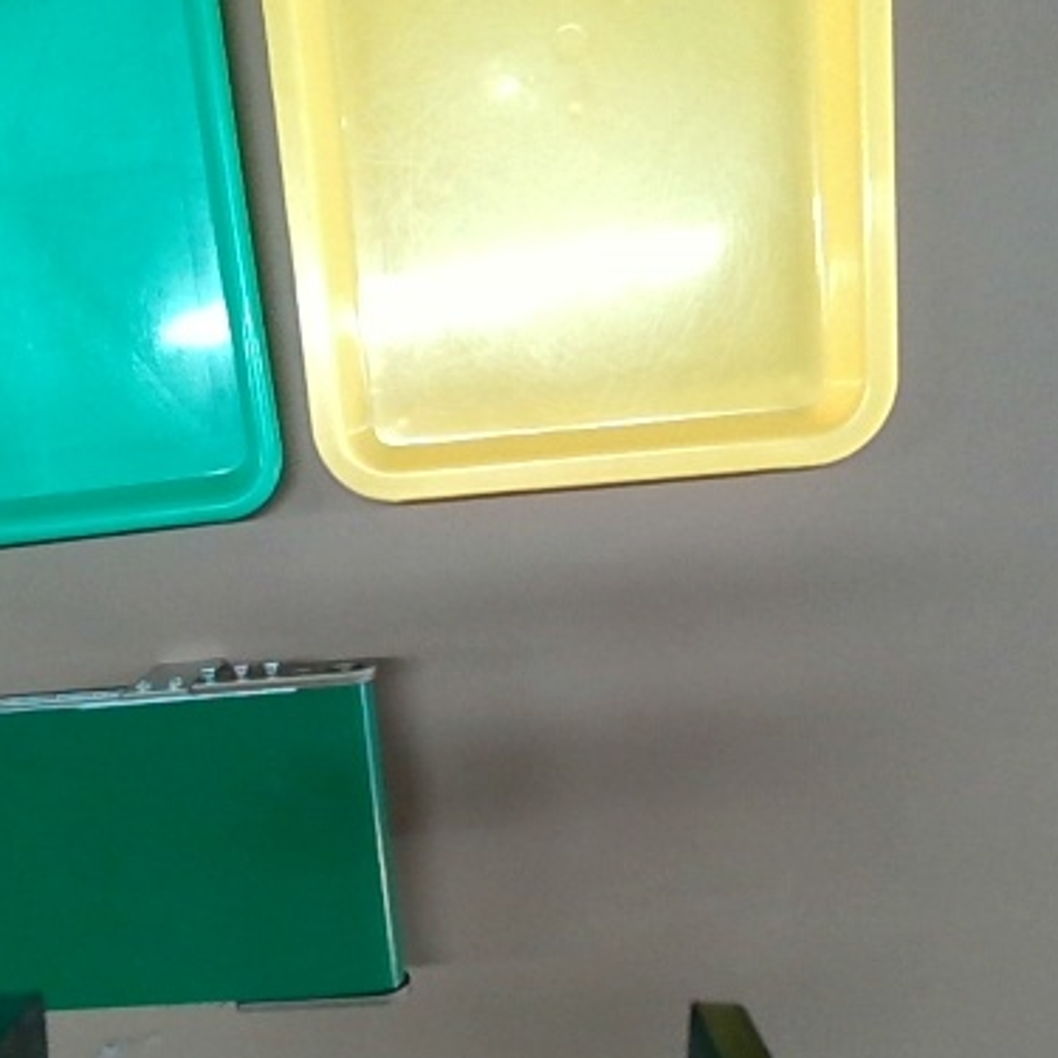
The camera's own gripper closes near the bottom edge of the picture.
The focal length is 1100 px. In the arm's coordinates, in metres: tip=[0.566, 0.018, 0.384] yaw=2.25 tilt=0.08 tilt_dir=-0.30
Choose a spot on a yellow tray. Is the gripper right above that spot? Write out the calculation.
Yellow tray: at (591, 176)
Spot straight below the gripper: (474, 625)
Offset right in the picture ~ 0.056 m
Offset up in the picture ~ 0.209 m
Picture right, in the arm's axes = (cos(yaw), sin(yaw)) = (cos(2.25), sin(2.25)) = (-0.628, 0.778)
Picture up, in the arm's axes = (-sin(yaw), cos(yaw)) = (-0.778, -0.628)
Move = offset right * picture right + offset up * picture up = 0.056 * (-0.628, 0.778) + 0.209 * (-0.778, -0.628) = (-0.198, -0.088) m
Target = tip + move = (0.566, 0.018) + (-0.198, -0.088) = (0.368, -0.070) m
Length of the move = sqrt((-0.198)**2 + (-0.088)**2) = 0.217 m
Lined up (within 0.02 m)? 0.217 >= 0.02, so no
